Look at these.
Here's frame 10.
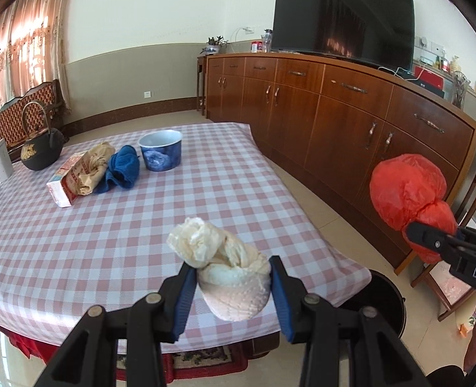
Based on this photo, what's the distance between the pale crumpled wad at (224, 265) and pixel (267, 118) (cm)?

136.4 centimetres

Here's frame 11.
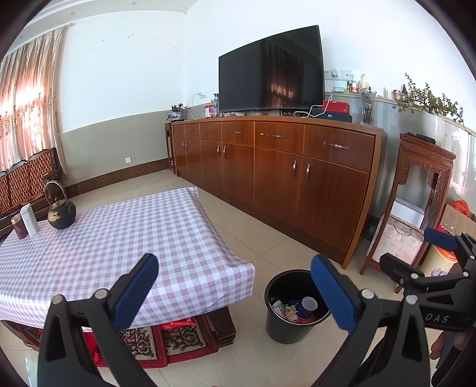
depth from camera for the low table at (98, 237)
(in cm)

45.5 centimetres

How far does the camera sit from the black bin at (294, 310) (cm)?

56.0 centimetres

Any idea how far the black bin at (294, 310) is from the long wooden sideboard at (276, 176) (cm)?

79.2 centimetres

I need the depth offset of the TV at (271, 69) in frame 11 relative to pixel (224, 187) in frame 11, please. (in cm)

-51.5 centimetres

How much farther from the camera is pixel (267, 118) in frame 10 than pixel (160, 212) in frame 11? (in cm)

73.2 centimetres

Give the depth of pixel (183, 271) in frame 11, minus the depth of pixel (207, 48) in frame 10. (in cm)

-166.0 centimetres

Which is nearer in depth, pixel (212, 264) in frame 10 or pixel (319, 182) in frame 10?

Pixel (212, 264) in frame 10

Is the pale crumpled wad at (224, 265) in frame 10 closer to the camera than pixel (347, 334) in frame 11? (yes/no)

Yes

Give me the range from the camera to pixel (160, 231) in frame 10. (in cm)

22.3 centimetres

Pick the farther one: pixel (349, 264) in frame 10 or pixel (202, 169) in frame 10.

Pixel (202, 169) in frame 10

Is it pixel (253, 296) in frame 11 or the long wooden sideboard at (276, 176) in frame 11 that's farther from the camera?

The long wooden sideboard at (276, 176) in frame 11

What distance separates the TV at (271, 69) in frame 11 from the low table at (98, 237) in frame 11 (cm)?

151.2 centimetres

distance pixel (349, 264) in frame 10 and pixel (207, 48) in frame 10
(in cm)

267.1 centimetres

